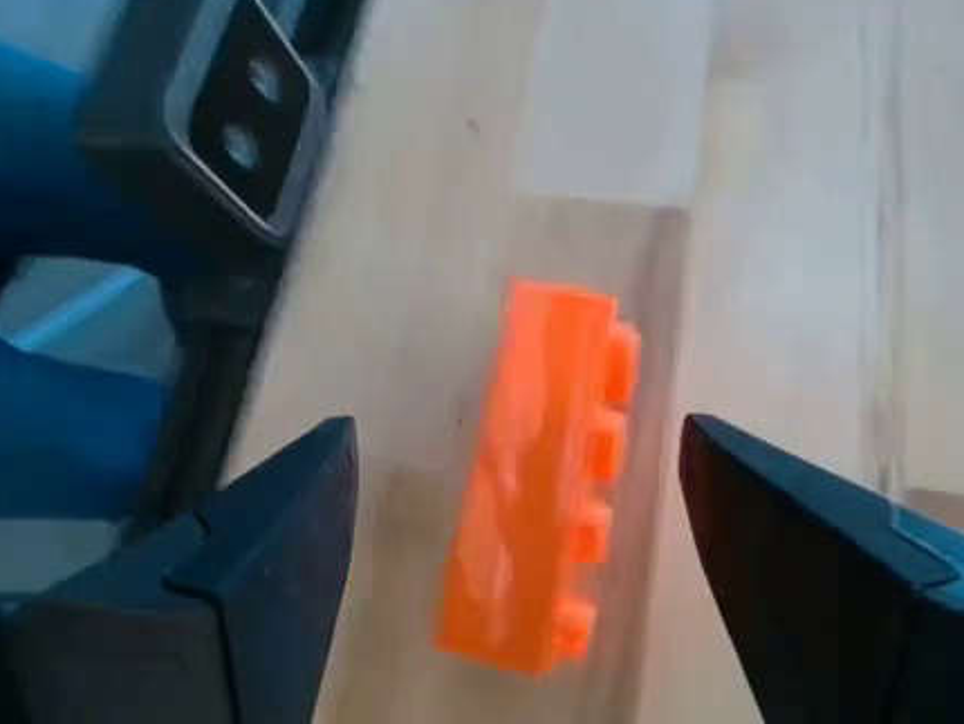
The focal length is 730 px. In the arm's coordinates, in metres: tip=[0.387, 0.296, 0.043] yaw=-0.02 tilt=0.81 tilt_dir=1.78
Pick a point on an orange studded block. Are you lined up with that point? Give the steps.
Orange studded block: pixel (539, 476)
Going straight down, the gripper lands at: (538, 467)
Error right in the image ~ 0.000 m
Error up in the image ~ -0.001 m
Image right, in the arm's axes = (cos(yaw), sin(yaw)) = (cos(-0.02), sin(-0.02)) = (1.000, -0.020)
Image up, in the arm's axes = (-sin(yaw), cos(yaw)) = (0.020, 1.000)
Move = error right * image right + error up * image up = 0.000 * (1.000, -0.020) + (-0.001) * (0.020, 1.000) = (0.000, -0.001) m
Target = tip + move = (0.387, 0.296) + (0.000, -0.001) = (0.387, 0.295) m
Length of the move = sqrt(0.000**2 + (-0.001)**2) = 0.001 m
Lined up (within 0.02 m)? 0.001 < 0.02, so yes
